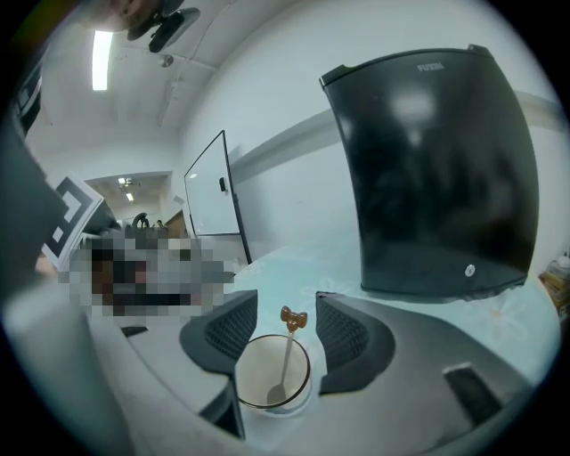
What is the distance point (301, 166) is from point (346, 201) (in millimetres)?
409

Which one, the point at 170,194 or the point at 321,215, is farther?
the point at 170,194

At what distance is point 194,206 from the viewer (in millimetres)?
1506

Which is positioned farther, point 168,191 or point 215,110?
point 168,191

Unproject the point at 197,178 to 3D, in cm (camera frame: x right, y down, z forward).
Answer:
(-100.8, -54.3, 131.9)

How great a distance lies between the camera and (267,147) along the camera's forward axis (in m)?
0.973

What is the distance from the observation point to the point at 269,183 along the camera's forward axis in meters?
1.127

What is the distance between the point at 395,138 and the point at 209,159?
1.378 metres

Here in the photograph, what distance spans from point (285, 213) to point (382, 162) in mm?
937

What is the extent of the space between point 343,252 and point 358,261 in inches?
4.05

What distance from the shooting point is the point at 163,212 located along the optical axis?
4.618 meters

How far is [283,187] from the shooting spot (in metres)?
1.054

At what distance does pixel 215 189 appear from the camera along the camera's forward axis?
1109 mm

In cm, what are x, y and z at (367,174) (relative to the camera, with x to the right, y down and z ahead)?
(13.6, -8.8, 19.8)

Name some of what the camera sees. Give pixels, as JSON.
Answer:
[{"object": "clear cup", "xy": [272, 375]}, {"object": "thin spoon", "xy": [286, 356]}]

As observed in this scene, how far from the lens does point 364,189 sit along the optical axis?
208 millimetres

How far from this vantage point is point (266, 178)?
1.134m

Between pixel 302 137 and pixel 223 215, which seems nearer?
pixel 302 137
